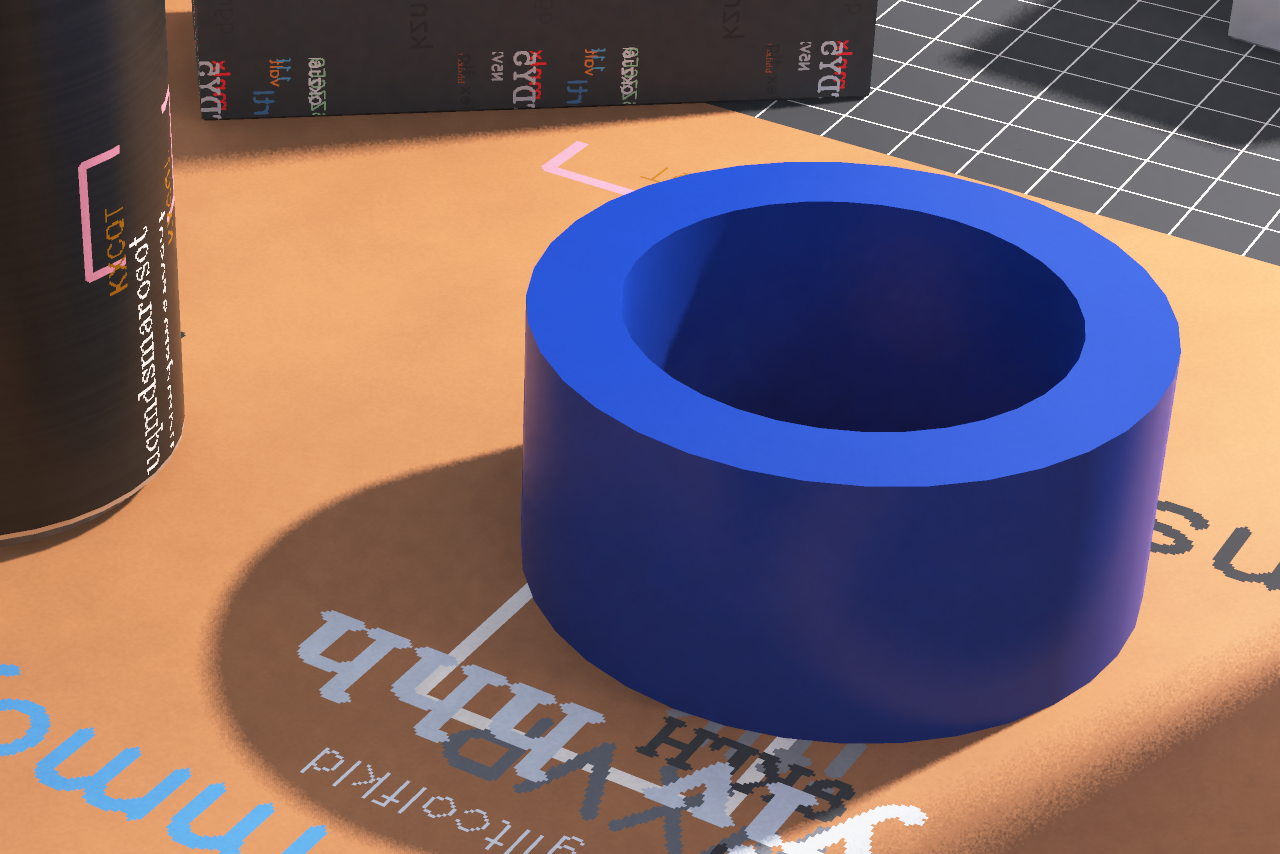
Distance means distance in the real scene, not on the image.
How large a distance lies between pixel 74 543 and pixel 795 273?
13.3cm

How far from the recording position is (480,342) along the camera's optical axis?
570 mm

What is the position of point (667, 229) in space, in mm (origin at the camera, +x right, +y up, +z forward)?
(5, 34, 510)

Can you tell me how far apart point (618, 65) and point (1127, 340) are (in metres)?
0.201

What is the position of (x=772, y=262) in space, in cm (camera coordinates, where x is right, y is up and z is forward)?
(2.3, 2.9, 52.6)

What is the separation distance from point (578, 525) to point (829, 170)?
9.4 cm

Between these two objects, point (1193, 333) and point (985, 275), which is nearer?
point (985, 275)

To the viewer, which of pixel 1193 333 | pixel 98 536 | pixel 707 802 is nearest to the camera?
pixel 707 802

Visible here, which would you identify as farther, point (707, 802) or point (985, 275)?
point (985, 275)

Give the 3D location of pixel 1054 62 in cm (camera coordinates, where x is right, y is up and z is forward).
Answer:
(9.5, 8.4, 69.0)

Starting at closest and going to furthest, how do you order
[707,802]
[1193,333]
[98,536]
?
[707,802] → [98,536] → [1193,333]

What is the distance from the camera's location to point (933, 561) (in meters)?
0.452

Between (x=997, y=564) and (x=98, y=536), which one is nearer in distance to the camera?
(x=997, y=564)

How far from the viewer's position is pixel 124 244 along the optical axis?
49.0 cm

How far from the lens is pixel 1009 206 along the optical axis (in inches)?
20.56

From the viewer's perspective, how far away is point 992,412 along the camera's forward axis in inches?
20.79

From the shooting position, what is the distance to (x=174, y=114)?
648 millimetres

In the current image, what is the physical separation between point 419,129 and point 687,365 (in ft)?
0.467

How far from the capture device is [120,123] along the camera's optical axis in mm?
479

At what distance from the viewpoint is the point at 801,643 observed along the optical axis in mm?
460

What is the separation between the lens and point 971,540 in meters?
0.452

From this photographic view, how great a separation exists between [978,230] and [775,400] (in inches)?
2.04

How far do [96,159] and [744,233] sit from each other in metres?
0.114
